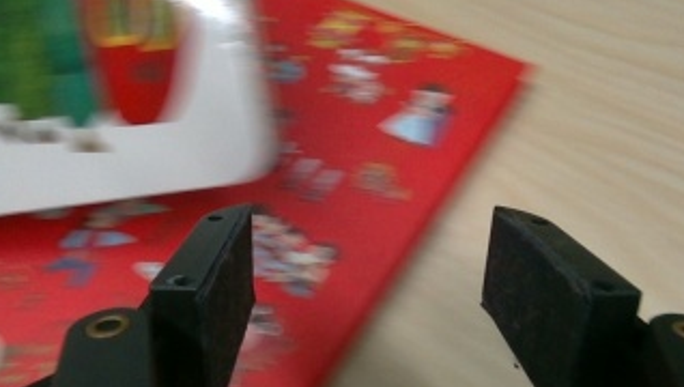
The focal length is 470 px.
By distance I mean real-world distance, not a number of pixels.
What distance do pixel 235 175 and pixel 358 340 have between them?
0.059 meters

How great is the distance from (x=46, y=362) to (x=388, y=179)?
114 mm

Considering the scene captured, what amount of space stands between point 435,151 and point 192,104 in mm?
79

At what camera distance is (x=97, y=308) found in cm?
13.4

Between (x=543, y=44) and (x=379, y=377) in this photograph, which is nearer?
(x=379, y=377)

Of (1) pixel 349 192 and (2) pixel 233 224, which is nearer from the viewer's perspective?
(2) pixel 233 224

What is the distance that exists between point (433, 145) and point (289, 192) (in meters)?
0.051

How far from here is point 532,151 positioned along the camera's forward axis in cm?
17.1

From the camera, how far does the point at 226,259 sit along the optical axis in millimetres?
76

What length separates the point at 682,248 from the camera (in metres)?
0.148

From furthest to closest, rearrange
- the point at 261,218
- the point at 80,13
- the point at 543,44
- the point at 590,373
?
the point at 543,44, the point at 261,218, the point at 80,13, the point at 590,373

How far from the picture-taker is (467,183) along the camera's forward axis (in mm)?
164

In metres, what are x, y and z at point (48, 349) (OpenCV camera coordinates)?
(-0.084, 0.044, 0.128)

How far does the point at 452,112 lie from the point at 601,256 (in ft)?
0.218

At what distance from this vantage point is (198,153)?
0.428 feet

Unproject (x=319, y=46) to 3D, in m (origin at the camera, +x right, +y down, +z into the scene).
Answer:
(-0.009, -0.059, 0.189)

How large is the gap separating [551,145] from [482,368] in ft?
0.284

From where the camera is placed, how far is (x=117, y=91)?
0.126m

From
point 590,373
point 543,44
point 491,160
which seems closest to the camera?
point 590,373

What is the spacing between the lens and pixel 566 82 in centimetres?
18.9

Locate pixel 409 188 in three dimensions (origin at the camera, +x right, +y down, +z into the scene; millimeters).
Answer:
(21, -2, 150)

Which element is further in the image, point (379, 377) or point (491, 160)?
point (491, 160)

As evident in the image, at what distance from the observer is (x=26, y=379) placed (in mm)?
124
